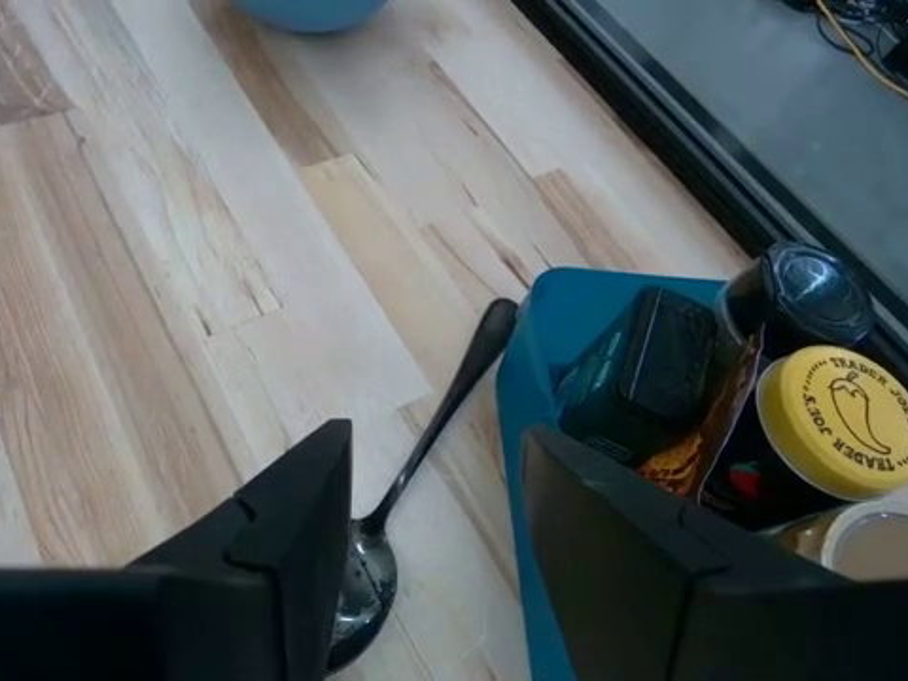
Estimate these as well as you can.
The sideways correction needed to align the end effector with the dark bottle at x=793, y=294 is 13.4 centimetres to the right.
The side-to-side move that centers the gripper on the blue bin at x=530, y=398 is 4.8 centimetres to the right.
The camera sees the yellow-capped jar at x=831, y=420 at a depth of 18.8 centimetres.
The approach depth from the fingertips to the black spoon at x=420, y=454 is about 14.3 centimetres.
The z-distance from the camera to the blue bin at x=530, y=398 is 24.3 centimetres.
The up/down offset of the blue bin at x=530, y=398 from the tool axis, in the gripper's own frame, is 5.0 centimetres down.
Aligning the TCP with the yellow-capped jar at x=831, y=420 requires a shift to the right.
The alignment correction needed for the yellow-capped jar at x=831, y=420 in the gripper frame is 12.8 centimetres to the right and 3.2 centimetres down.
